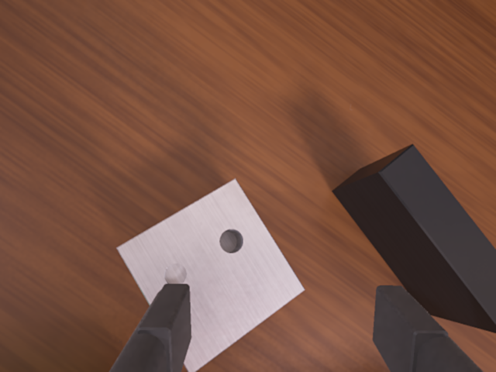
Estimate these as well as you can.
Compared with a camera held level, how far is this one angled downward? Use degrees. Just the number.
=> 74
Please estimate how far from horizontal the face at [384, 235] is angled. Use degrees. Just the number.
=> 90
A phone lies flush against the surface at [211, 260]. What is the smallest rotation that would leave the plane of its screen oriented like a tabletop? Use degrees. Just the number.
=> 0
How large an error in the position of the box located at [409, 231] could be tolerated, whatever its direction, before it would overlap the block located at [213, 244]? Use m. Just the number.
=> 0.059
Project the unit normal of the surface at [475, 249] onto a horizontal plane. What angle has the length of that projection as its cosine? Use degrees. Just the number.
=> 90
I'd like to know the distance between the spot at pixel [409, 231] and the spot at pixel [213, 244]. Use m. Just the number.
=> 0.103
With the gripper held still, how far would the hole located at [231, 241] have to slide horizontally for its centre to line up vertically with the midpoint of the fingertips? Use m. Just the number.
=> 0.029
